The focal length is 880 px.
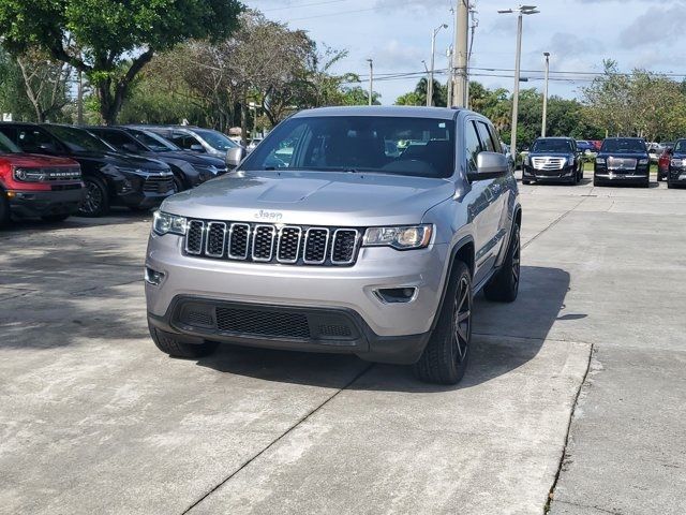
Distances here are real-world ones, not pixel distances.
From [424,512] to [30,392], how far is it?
2.68 m

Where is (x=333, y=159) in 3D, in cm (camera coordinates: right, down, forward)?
(-7, -71, 630)

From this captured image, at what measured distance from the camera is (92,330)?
22.2 ft

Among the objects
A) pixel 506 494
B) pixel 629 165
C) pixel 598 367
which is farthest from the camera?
pixel 629 165

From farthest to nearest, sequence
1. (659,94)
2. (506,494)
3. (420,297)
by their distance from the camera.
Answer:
(659,94)
(420,297)
(506,494)

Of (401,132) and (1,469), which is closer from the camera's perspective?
(1,469)

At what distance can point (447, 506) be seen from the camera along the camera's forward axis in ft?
12.4

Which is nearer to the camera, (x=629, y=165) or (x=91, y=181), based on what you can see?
(x=91, y=181)

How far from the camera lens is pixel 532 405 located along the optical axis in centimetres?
516

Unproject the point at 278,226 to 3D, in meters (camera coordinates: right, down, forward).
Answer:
(-0.36, -0.17, 4.92)

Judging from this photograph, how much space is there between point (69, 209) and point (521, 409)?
405 inches

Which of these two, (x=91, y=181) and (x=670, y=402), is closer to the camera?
(x=670, y=402)

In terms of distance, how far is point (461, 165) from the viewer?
618 centimetres

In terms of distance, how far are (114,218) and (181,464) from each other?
1180 centimetres

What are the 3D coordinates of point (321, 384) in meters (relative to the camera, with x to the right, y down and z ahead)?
(-0.14, 0.79, 5.46)

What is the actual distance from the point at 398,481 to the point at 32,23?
18.7 metres

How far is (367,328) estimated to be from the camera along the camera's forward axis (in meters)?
4.87

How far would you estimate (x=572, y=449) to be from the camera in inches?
175

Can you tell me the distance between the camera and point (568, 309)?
808cm

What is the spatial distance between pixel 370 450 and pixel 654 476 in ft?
4.46

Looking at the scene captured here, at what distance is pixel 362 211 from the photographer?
193 inches

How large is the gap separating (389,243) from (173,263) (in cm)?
129

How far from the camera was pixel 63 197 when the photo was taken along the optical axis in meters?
13.5
